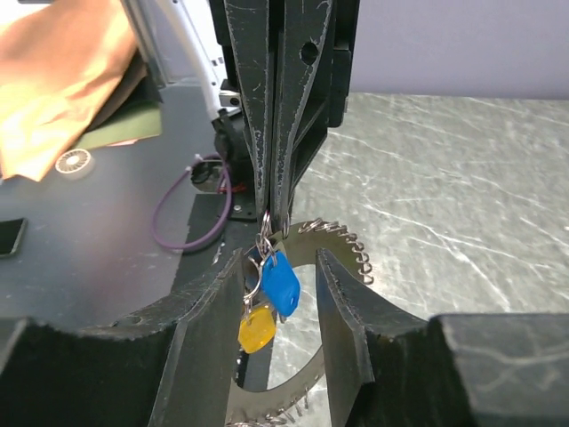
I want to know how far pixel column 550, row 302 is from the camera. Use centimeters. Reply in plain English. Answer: It's about 47.0 centimeters away.
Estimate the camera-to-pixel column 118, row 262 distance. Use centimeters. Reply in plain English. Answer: I'd say 53.0 centimeters.
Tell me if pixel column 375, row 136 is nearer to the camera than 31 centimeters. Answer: nope
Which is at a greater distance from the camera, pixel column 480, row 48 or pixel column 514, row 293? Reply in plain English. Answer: Looks like pixel column 480, row 48.
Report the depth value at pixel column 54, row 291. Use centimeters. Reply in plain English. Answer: It's roughly 50.6 centimeters from the lens.
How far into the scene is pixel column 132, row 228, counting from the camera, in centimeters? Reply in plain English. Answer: Its depth is about 56.6 centimeters.
